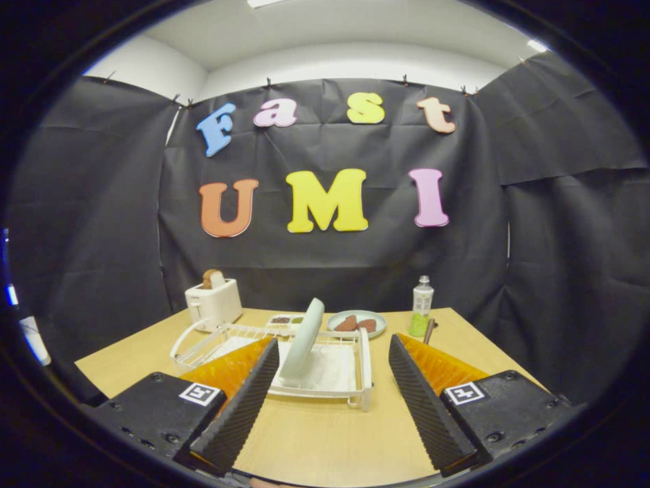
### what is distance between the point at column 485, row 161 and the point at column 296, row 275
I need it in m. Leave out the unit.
1.133

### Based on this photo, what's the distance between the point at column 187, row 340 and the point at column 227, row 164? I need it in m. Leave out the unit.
0.897

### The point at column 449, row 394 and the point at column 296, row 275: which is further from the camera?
point at column 296, row 275

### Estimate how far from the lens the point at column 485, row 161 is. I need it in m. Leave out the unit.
0.830

